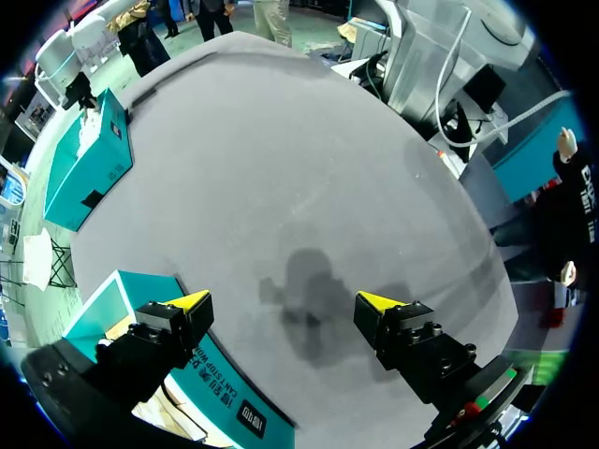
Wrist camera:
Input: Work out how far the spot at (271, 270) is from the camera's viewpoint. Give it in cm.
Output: Close to 30.6 centimetres.
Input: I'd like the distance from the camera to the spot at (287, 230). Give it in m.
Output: Somewhere near 0.324 metres.
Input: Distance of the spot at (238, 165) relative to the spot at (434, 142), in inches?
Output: It comes to 32.5 inches.
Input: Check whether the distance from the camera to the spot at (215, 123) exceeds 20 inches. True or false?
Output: False.
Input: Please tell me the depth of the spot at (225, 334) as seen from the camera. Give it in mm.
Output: Somewhere near 274 millimetres.
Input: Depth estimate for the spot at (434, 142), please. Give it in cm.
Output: Looks like 65.5 centimetres.
